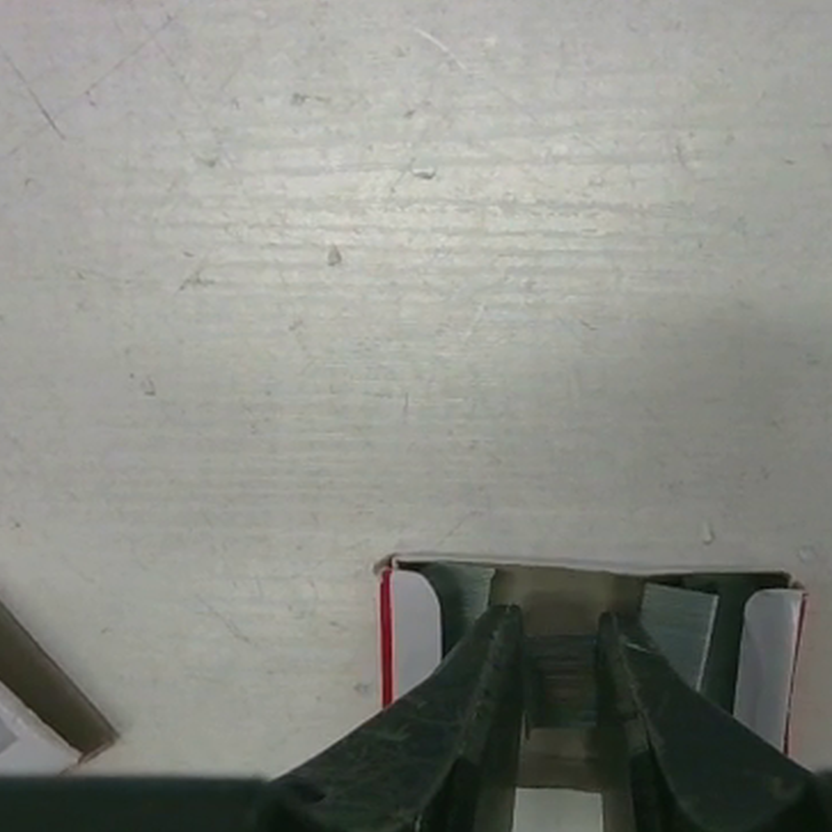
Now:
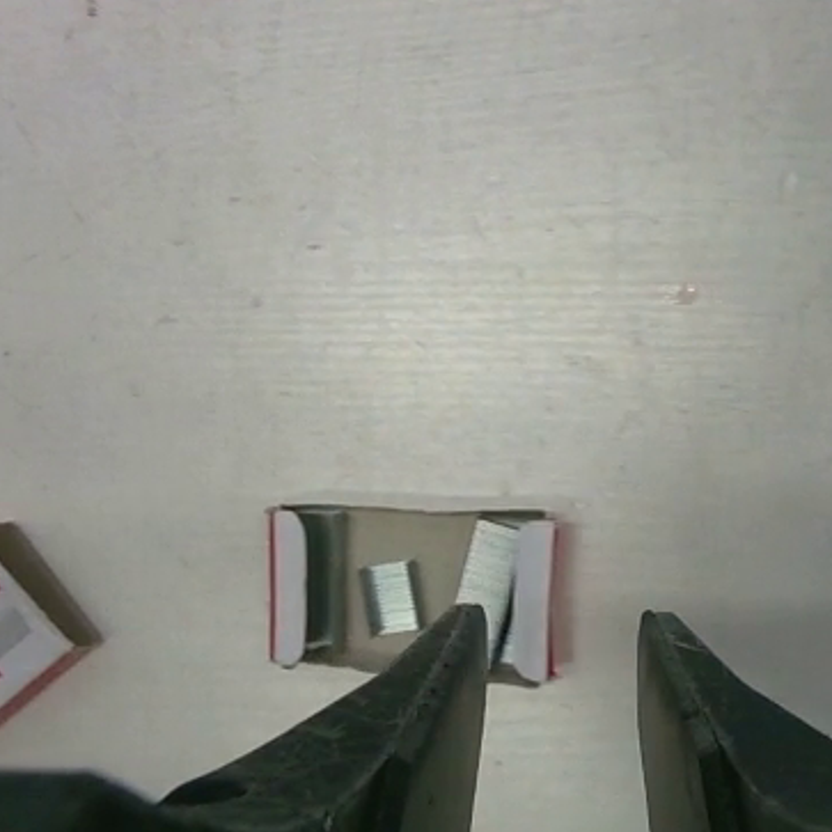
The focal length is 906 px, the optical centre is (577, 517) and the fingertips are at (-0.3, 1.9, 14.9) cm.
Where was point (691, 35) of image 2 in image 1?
out of view
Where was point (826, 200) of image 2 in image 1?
out of view
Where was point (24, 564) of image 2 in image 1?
out of view
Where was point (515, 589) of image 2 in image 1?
[737, 680]
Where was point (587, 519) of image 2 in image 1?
[819, 576]
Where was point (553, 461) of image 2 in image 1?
[776, 498]
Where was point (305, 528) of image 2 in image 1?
[439, 595]
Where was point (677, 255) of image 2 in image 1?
out of view
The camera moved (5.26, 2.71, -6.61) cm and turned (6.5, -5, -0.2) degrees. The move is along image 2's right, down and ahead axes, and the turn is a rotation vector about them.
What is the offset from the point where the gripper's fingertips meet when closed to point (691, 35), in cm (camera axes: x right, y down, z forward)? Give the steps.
In image 1: out of view, so can't triangulate
Depth ≈ 20.2 cm
Right of the camera ≈ 2.6 cm
Down from the camera ≈ -10.9 cm
Offset = (right, down, depth) - fingertips = (2.6, -10.9, 20.2) - (-0.3, 1.9, 14.9) = (2.9, -12.8, 5.3) cm
If I closed now, would that point be between the fingertips? no
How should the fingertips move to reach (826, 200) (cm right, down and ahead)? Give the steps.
In image 1: out of view, so can't triangulate
Depth ≈ 20.1 cm
Right of the camera = (x - centre x) · depth / focal length = (826 - 577) · 20.1 / 906 = 5.5 cm
Down from the camera = (y - centre y) · depth / focal length = (200 - 517) · 20.1 / 906 = -7.0 cm
Offset = (right, down, depth) - fingertips = (5.5, -7.0, 20.1) - (-0.3, 1.9, 14.9) = (5.8, -8.9, 5.2) cm
If I closed now, would that point be between the fingertips? no
